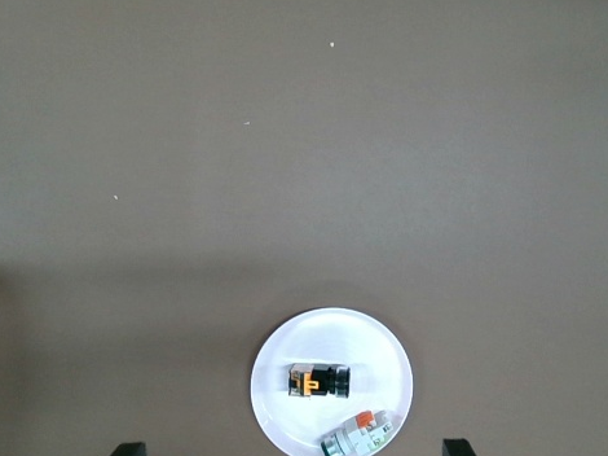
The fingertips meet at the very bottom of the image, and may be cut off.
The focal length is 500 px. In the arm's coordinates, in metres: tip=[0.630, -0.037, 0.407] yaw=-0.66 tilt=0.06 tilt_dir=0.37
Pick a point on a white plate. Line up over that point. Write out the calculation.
White plate: at (322, 336)
Where the gripper would land: (304, 295)
Gap right in the image: about 0.020 m
Gap up in the image: about -0.045 m
Image right, in the arm's axes = (cos(yaw), sin(yaw)) = (cos(-0.66), sin(-0.66)) = (0.790, -0.613)
Image up, in the arm's axes = (-sin(yaw), cos(yaw)) = (0.613, 0.790)
Move = gap right * image right + gap up * image up = 0.020 * (0.790, -0.613) + (-0.045) * (0.613, 0.790) = (-0.012, -0.048) m
Goal = tip + move = (0.630, -0.037) + (-0.012, -0.048) = (0.618, -0.085) m
Length of the move = sqrt((-0.012)^2 + (-0.048)^2) = 0.049 m
Already lined up (within 0.02 m)? 0.049 >= 0.02, so no
